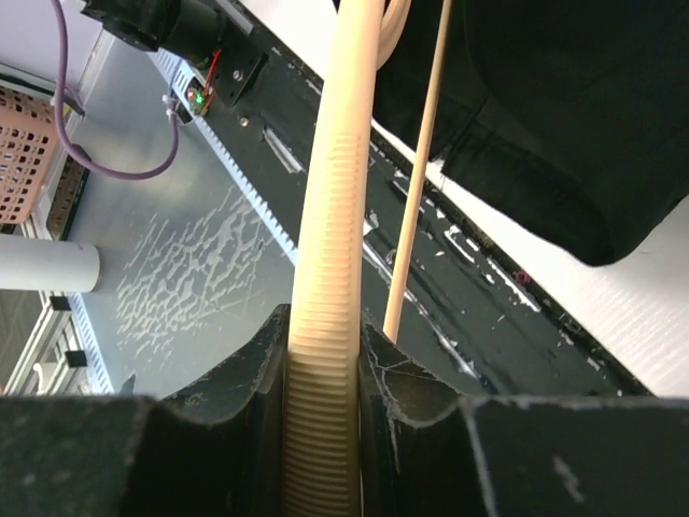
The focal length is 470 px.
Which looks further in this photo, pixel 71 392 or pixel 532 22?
pixel 71 392

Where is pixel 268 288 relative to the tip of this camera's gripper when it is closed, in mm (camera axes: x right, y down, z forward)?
(-64, 11, 288)

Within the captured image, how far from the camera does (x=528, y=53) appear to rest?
28.4cm

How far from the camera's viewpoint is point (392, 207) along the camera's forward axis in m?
0.366

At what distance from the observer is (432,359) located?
32.9cm

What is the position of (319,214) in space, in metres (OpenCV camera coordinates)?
(-0.006, -0.010, 0.105)

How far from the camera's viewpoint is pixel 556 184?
28.3 cm

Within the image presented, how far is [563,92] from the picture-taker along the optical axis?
0.273 meters

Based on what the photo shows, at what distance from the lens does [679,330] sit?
25.0cm

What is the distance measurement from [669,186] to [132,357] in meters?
0.568

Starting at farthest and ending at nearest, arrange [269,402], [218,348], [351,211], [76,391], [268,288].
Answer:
1. [76,391]
2. [218,348]
3. [268,288]
4. [351,211]
5. [269,402]

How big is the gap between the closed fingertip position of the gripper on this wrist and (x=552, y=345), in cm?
19.4

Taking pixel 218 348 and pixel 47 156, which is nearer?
pixel 218 348

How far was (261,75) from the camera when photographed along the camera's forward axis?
47.6 cm

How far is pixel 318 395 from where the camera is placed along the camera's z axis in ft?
0.277

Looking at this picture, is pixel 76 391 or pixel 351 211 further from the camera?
pixel 76 391

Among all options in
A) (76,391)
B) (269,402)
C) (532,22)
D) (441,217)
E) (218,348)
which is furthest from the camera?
(76,391)

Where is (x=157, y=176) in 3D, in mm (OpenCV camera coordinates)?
(-237, -104, 580)

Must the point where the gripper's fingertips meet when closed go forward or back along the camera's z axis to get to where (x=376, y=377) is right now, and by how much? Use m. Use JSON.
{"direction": "back", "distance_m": 0.063}

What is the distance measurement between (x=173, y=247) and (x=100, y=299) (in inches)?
7.48

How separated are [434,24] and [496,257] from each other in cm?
18.4

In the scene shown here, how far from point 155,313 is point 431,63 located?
1.356ft

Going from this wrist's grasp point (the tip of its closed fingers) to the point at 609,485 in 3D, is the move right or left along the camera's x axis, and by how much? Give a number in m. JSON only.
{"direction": "right", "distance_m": 0.026}

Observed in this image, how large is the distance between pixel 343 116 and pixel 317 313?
0.151ft

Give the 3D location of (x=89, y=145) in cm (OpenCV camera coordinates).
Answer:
(-40.2, -17.8, 71.5)

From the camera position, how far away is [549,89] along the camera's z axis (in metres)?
0.277

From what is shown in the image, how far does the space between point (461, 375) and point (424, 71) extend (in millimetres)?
224
